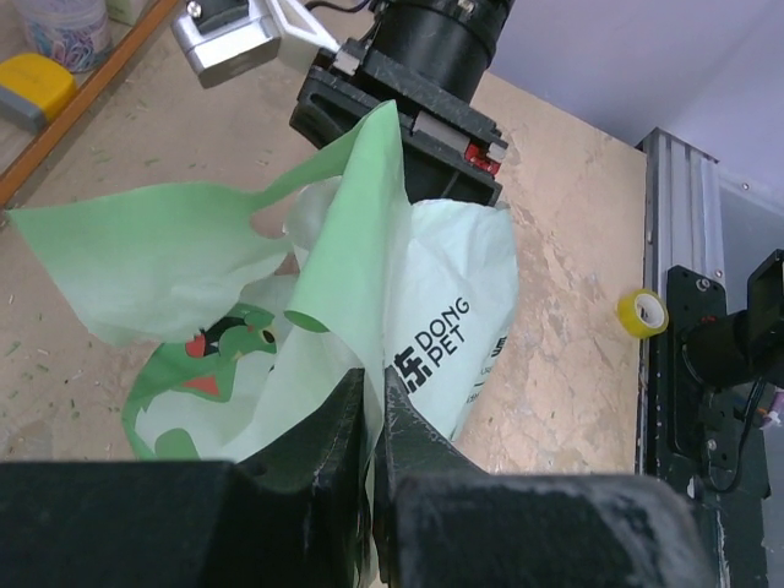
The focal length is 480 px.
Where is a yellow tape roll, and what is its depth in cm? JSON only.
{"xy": [643, 315], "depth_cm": 48.2}
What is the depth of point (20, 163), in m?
0.317
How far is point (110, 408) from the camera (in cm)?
30.3
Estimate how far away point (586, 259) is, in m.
0.486
